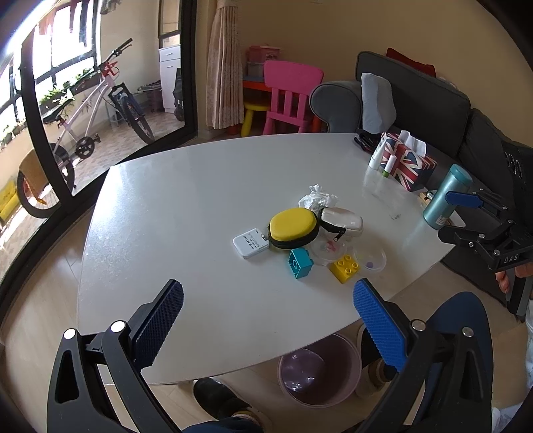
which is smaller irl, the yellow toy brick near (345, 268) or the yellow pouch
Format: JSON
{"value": "yellow toy brick"}
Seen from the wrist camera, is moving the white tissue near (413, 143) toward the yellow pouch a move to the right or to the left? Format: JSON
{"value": "left"}
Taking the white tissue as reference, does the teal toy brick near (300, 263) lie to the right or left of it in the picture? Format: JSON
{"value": "left"}
